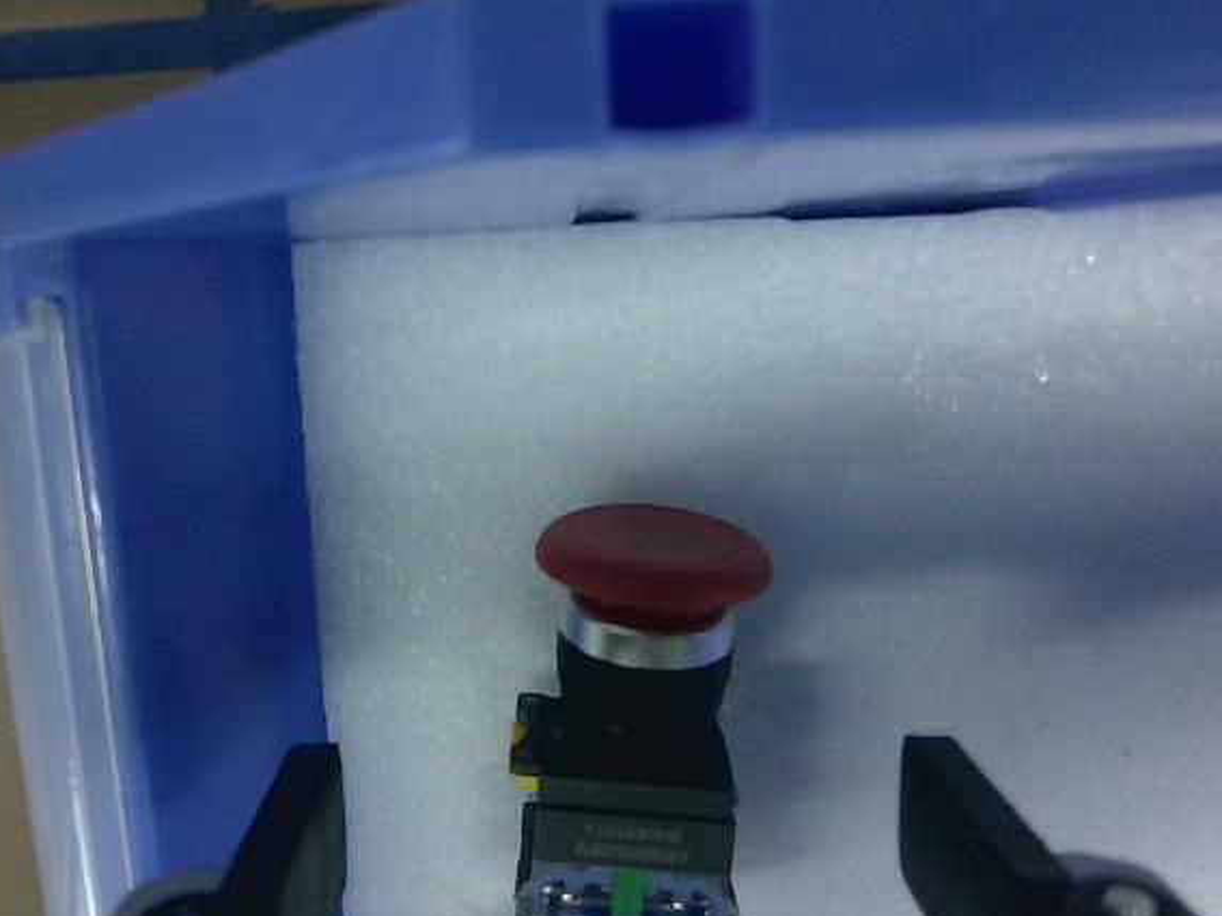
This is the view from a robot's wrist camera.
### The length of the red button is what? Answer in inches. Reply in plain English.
The span of the red button along its longest direction is 1.5 in.

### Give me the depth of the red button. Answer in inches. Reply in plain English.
Seen from the camera, the red button lies at a depth of 6.2 in.

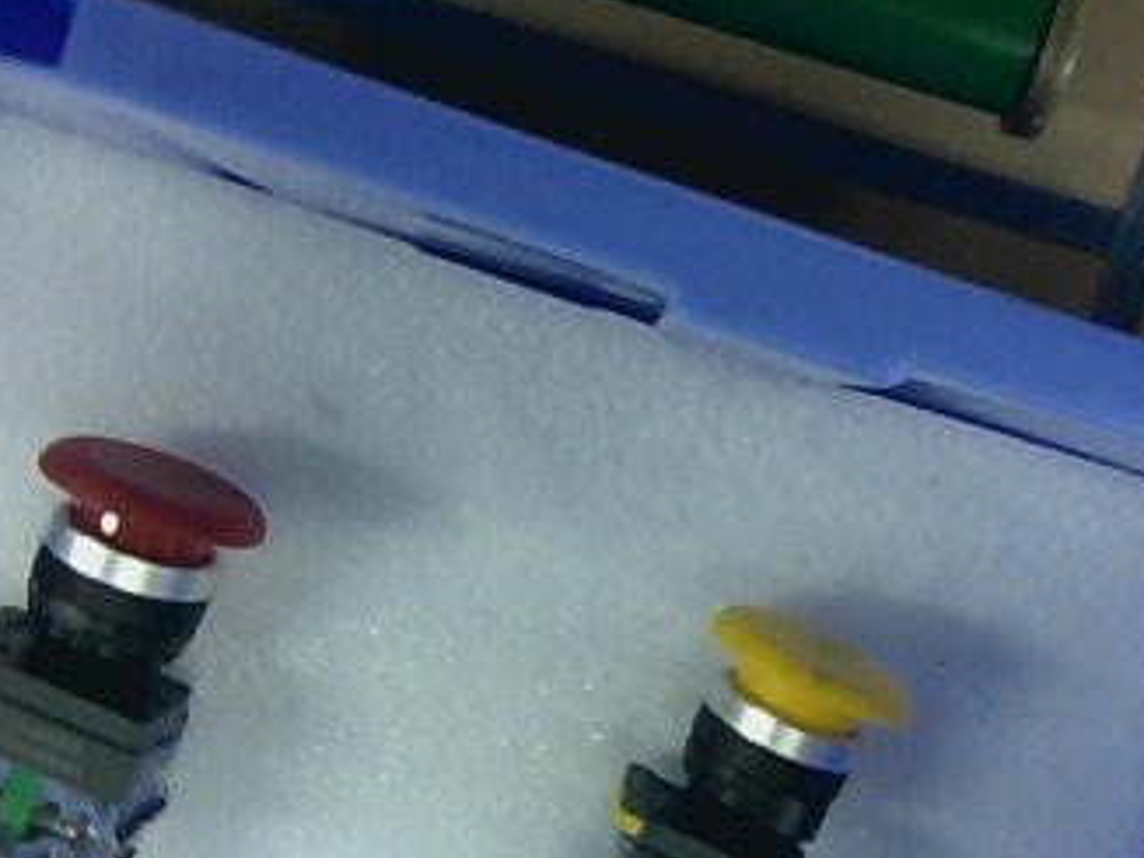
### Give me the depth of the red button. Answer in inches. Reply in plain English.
Seen from the camera, the red button lies at a depth of 10.7 in.

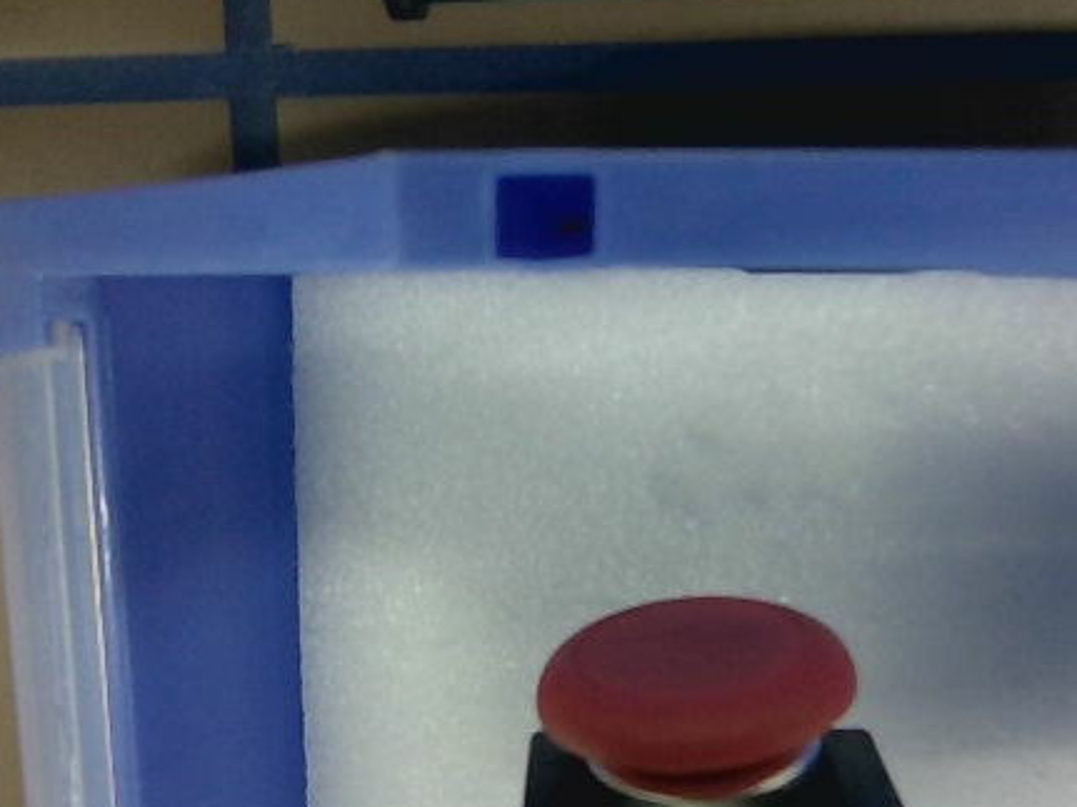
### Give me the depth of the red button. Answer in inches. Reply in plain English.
Seen from the camera, the red button lies at a depth of 5.2 in.

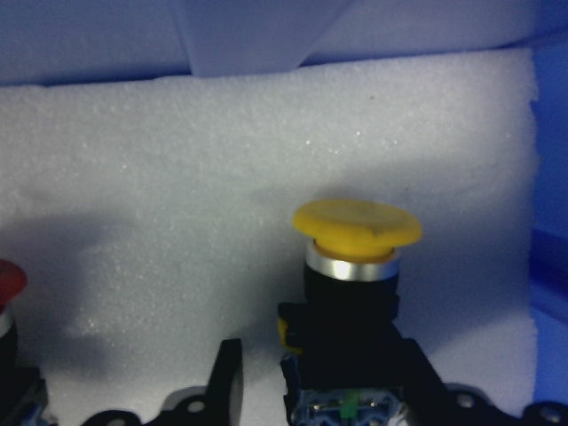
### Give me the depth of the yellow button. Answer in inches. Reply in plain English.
Seen from the camera, the yellow button lies at a depth of 4.5 in.

